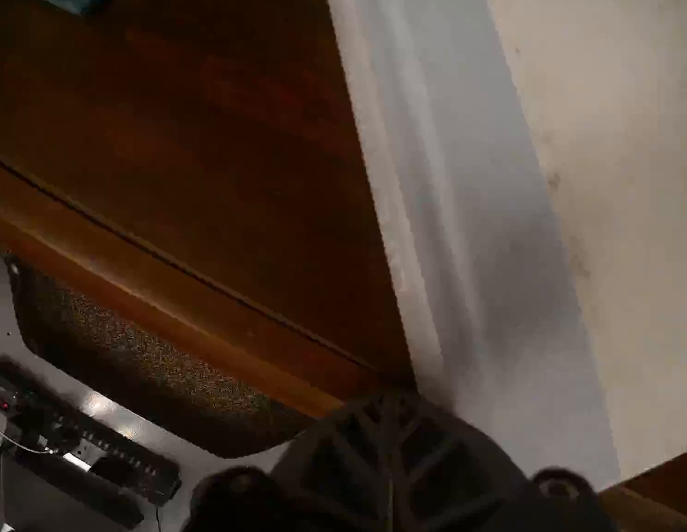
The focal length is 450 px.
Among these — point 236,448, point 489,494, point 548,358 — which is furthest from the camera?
point 236,448

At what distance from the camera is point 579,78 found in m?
0.120

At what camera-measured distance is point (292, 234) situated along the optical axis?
4.69 inches

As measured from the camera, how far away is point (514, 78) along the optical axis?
0.389 ft

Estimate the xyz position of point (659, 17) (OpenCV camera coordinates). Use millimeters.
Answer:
(101, -82, 124)

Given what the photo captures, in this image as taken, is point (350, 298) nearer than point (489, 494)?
No

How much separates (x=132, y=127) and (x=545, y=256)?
0.115 meters

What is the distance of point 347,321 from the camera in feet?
0.383

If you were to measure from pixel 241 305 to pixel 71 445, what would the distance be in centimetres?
73.8

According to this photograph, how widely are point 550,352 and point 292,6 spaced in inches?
4.81

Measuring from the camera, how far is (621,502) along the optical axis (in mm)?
118

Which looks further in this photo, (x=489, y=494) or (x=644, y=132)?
(x=644, y=132)

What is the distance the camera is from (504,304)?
4.35 inches

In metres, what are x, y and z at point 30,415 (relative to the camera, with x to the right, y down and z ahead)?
(-0.489, 0.228, 0.667)

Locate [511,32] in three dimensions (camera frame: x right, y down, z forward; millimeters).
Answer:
(47, -68, 120)

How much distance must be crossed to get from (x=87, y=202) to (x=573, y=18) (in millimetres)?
147

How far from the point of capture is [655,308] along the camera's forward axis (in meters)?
0.113

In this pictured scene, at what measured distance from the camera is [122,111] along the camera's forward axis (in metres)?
0.121

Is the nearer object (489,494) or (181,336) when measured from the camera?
(489,494)

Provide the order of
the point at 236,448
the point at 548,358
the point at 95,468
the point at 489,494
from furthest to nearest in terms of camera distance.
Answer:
1. the point at 236,448
2. the point at 95,468
3. the point at 548,358
4. the point at 489,494

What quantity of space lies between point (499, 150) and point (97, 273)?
11.2cm

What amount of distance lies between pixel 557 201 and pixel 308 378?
0.083 m

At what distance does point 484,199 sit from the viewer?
11.4cm
